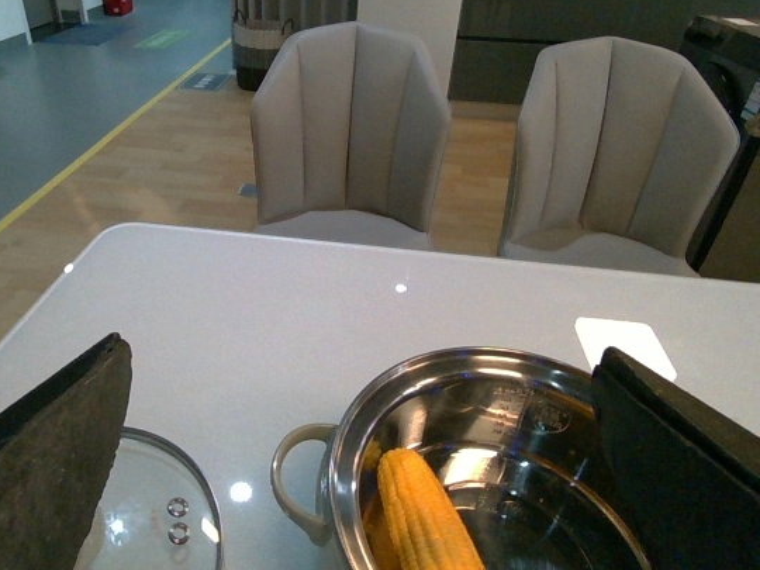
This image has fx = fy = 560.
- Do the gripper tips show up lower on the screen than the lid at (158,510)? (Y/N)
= N.
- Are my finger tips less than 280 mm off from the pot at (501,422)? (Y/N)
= N.
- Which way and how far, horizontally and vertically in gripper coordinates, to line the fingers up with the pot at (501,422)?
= Right 135 mm / down 255 mm.
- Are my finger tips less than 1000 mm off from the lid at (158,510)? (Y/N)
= Y.
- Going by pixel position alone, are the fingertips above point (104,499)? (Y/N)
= Y.
